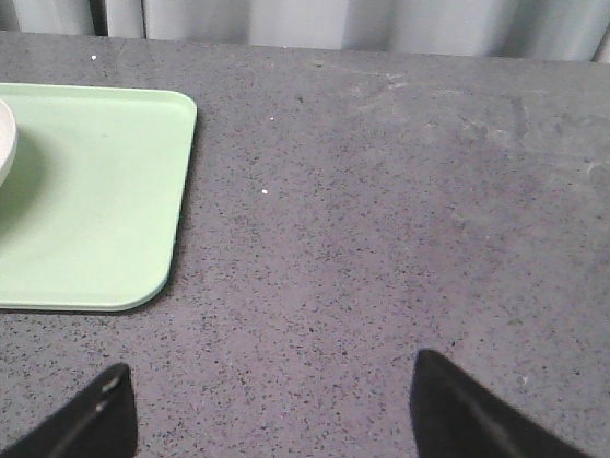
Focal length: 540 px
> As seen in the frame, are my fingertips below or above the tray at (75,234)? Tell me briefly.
In the frame, the fingertips are below the tray at (75,234).
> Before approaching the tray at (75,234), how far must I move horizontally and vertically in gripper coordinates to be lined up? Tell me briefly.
The gripper should go 151mm to the left and 62mm down.
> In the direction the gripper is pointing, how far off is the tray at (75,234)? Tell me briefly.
289mm along the approach axis.
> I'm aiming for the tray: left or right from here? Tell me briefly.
Pretty sure it's left.
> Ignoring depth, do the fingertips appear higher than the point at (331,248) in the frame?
No.
